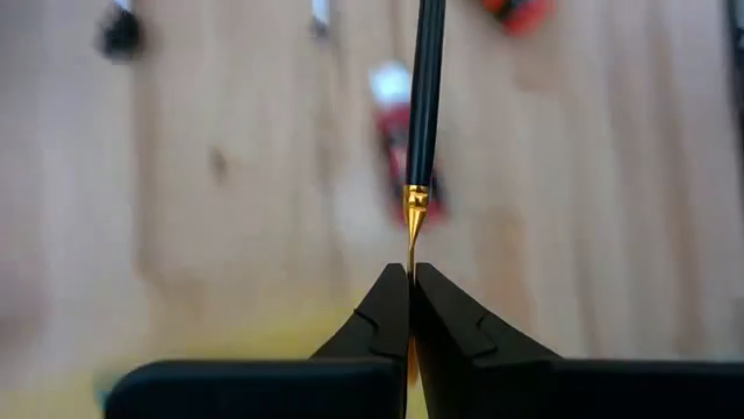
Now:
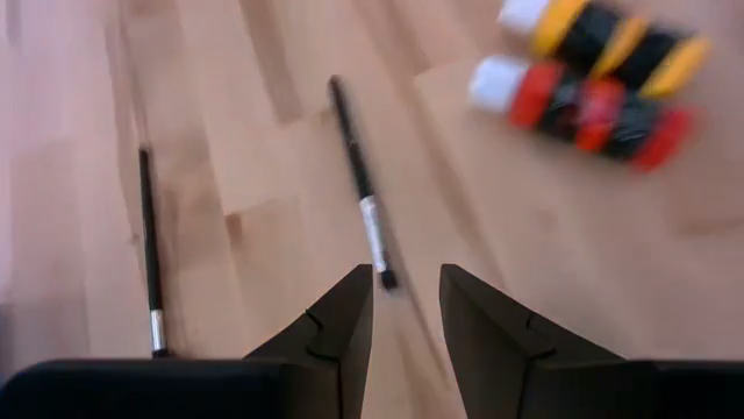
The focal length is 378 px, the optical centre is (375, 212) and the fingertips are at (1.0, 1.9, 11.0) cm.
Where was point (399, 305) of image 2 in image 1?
[323, 56]
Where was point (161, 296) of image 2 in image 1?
out of view
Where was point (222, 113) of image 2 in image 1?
out of view
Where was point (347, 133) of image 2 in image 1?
out of view
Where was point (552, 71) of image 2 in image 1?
out of view
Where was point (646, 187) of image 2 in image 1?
[508, 51]
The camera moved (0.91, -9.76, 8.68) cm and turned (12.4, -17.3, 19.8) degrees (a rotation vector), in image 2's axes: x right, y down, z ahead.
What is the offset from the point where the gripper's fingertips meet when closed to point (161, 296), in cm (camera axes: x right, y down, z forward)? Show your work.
In image 1: out of view, so can't triangulate
Depth by eye ≈ 20.5 cm
Right of the camera = (x - centre x) · depth / focal length = (161 - 375) · 20.5 / 378 = -11.6 cm
Down from the camera = (y - centre y) · depth / focal length = (296 - 212) · 20.5 / 378 = 4.6 cm
Offset = (right, down, depth) - fingertips = (-11.6, 4.6, 20.5) - (1.0, 1.9, 11.0) = (-12.6, 2.7, 9.5) cm
Between the fingers? no
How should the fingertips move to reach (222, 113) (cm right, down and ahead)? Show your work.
In image 1: out of view, so can't triangulate
Depth by eye ≈ 23.6 cm
Right of the camera = (x - centre x) · depth / focal length = (222 - 375) · 23.6 / 378 = -9.6 cm
Down from the camera = (y - centre y) · depth / focal length = (113 - 212) · 23.6 / 378 = -6.2 cm
Offset = (right, down, depth) - fingertips = (-9.6, -6.2, 23.6) - (1.0, 1.9, 11.0) = (-10.6, -8.1, 12.6) cm
Between the fingers? no
